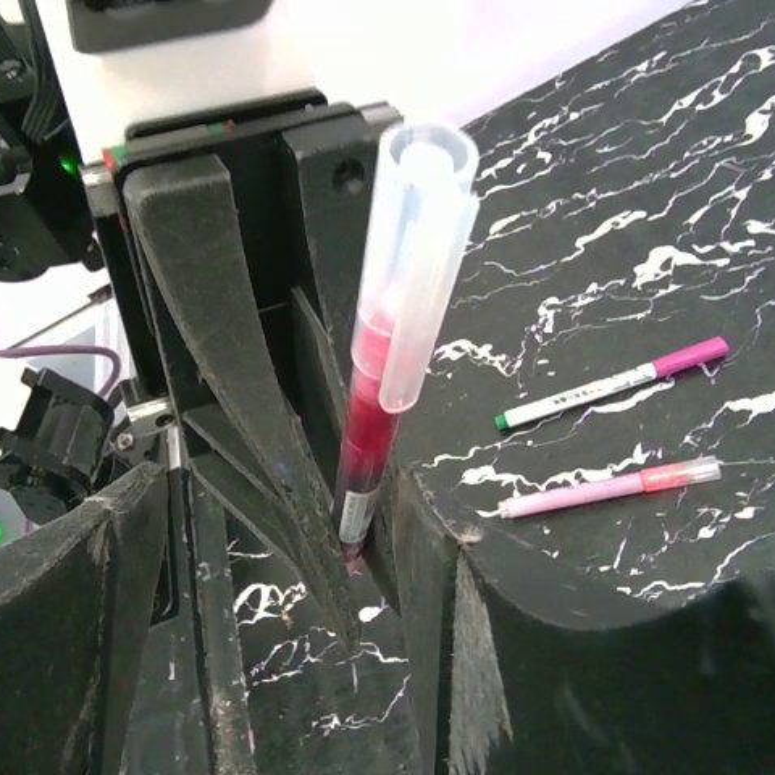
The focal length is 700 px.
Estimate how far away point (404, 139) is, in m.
0.083
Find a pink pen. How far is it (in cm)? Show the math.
Pixel: (695, 472)
Endpoints: (500, 508), (719, 467)
Apparent size = √((719 − 500)² + (508 − 467)²) = 223 px
Actual size ≈ 11.9 cm
Distance = focal length × actual size / apparent size = 700 × 11.9 / 223 = 37.4 cm
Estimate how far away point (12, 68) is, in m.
0.213
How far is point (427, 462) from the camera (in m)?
0.468
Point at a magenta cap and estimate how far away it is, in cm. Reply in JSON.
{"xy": [712, 347], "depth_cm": 41.3}
